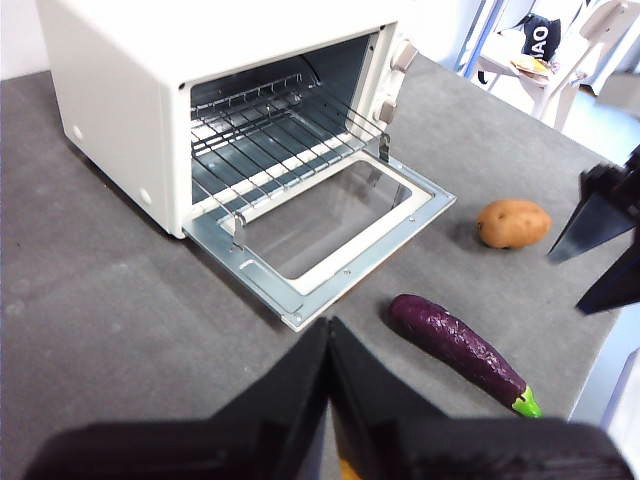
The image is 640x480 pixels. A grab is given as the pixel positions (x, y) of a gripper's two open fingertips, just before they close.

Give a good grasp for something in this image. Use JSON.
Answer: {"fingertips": [[478, 207], [537, 247]]}

